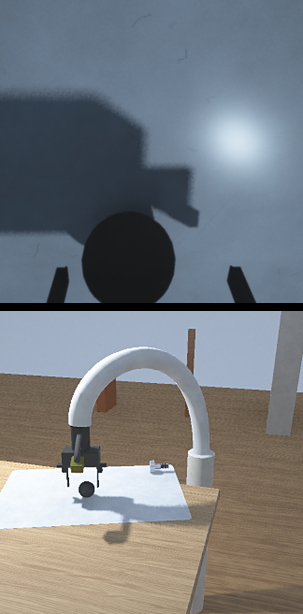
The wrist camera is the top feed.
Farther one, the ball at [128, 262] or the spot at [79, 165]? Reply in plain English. Farther: the spot at [79, 165]
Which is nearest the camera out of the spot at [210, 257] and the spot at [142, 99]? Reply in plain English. The closer one is the spot at [142, 99].
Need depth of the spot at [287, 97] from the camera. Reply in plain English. That's 5.4 inches.
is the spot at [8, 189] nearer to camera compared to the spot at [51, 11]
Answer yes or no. No
